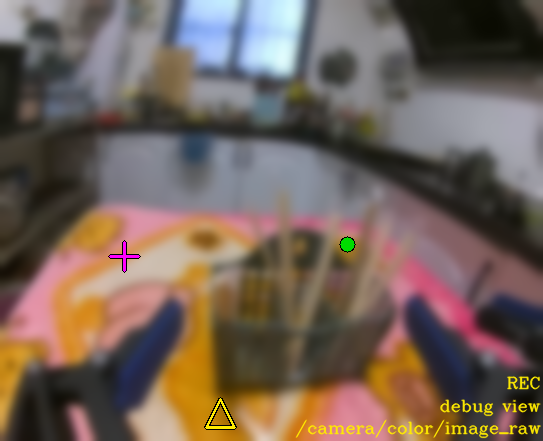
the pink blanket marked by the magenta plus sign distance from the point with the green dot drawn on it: 0.494 m
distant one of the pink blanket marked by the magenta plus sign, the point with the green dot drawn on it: the point with the green dot drawn on it
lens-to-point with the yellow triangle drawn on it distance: 0.217 m
